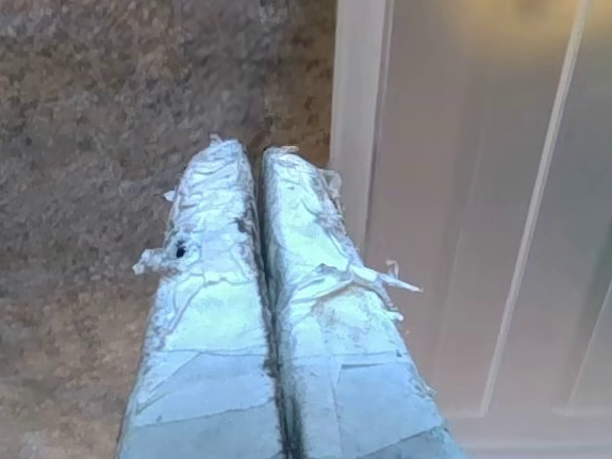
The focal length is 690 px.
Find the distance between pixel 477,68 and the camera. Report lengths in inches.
7.4 in
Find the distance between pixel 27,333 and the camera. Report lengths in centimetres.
24.9 cm
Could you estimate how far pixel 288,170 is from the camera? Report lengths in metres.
0.125 m
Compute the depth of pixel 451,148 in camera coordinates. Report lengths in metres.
0.202 m
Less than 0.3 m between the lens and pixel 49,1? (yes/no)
Yes
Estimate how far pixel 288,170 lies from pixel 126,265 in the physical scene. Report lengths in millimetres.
127 mm
